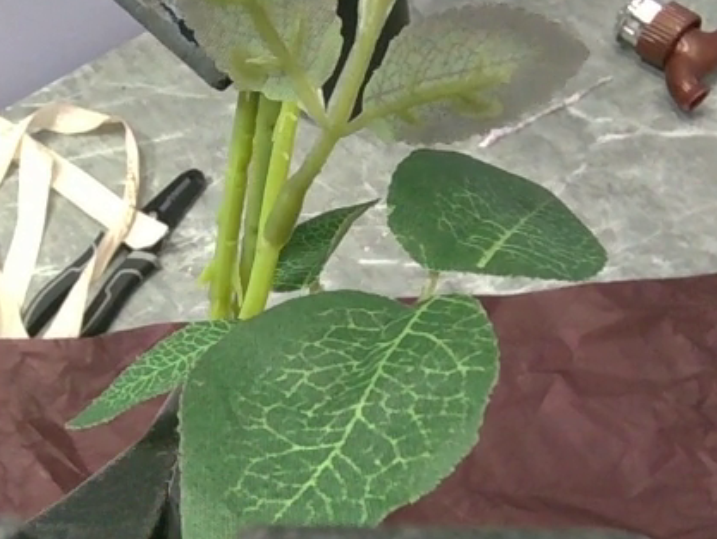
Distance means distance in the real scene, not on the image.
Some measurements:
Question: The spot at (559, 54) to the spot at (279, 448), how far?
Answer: It comes to 69 mm.

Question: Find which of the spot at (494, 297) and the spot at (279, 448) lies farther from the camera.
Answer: Looks like the spot at (494, 297).

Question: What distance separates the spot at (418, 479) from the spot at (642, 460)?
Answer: It's about 358 mm.

